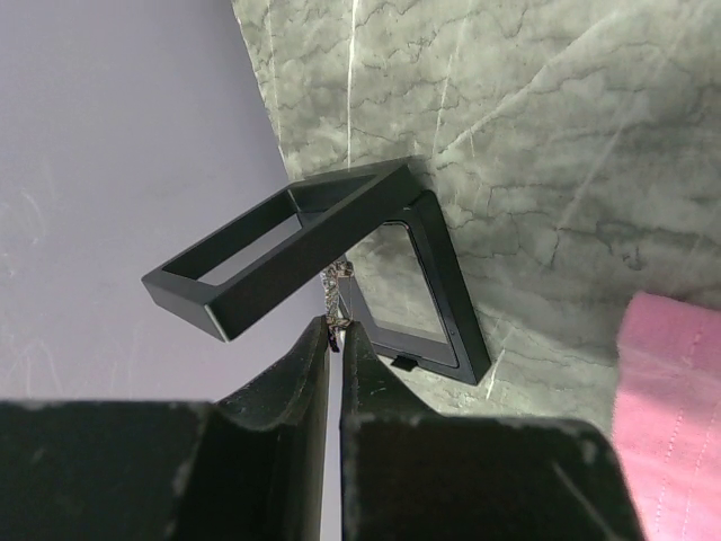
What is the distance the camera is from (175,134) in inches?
7.57

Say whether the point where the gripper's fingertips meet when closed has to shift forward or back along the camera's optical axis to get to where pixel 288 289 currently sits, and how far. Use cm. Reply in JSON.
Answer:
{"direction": "back", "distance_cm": 3.9}

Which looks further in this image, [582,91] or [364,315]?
[364,315]

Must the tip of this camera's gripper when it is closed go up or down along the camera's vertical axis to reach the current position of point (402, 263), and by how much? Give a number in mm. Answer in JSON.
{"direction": "up", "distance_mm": 21}

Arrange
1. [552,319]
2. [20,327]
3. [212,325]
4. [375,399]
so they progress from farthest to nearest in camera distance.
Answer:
[20,327] > [552,319] > [212,325] > [375,399]

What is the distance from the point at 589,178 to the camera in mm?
95

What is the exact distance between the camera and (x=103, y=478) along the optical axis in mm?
30

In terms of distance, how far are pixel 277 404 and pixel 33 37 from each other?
0.166 metres

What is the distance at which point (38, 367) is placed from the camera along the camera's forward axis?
0.594 feet

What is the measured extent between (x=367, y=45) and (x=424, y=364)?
0.389 feet

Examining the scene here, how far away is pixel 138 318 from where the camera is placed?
202mm

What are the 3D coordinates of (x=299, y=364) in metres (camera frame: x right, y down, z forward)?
(-0.013, 0.020, 0.098)

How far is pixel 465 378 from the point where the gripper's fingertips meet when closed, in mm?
49

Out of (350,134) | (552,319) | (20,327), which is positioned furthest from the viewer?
(20,327)

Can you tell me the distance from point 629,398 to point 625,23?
0.088 m

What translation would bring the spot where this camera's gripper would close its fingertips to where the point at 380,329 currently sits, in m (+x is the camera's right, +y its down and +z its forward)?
(0.015, 0.007, 0.047)

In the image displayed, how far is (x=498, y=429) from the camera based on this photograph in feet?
0.108

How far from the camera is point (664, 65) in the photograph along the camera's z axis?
0.249 ft

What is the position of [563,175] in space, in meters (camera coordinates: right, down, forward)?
(0.046, -0.022, 0.099)

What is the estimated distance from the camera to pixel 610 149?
89 mm

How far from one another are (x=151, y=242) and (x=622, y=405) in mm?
189

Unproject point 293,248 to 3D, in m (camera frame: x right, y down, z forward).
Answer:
(-0.016, -0.006, 0.110)

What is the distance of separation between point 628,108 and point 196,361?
8.33 inches

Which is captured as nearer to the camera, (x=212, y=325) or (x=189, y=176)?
(x=212, y=325)

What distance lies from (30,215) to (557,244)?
184 millimetres

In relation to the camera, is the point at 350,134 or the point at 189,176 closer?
the point at 350,134

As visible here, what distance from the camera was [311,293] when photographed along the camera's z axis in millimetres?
262
